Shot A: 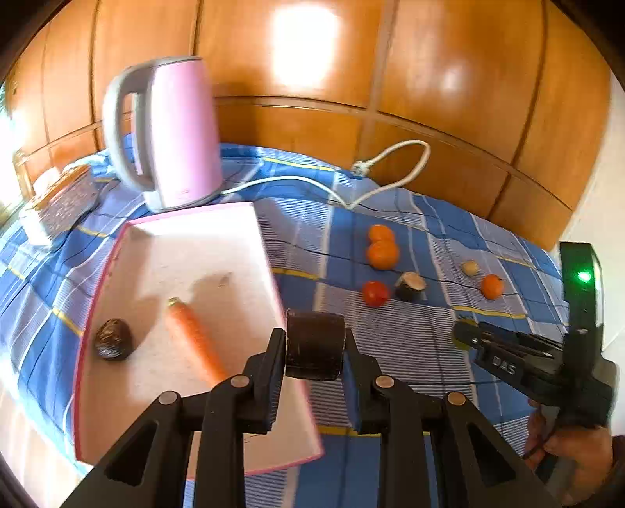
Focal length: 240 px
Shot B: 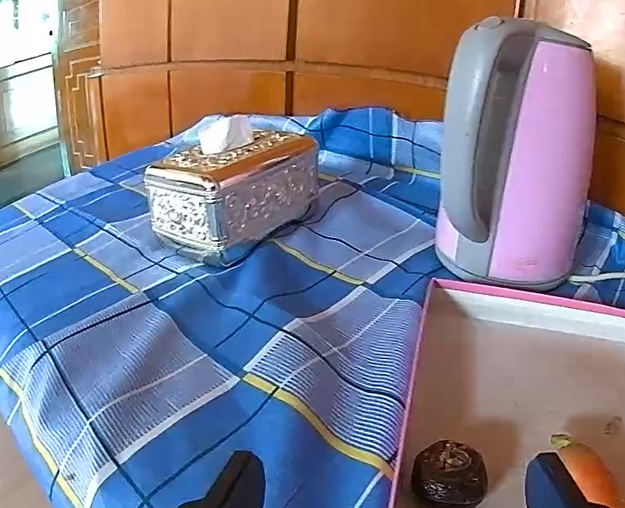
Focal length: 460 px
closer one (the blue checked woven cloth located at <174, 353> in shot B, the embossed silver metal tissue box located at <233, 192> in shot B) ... blue checked woven cloth
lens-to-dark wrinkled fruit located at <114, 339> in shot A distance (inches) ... 5.9
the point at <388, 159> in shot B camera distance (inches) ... 27.0
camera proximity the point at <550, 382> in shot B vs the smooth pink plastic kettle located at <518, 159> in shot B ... point at <550, 382> in shot B
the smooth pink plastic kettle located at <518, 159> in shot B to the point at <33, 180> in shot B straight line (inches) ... 140.8
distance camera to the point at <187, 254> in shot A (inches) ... 10.3
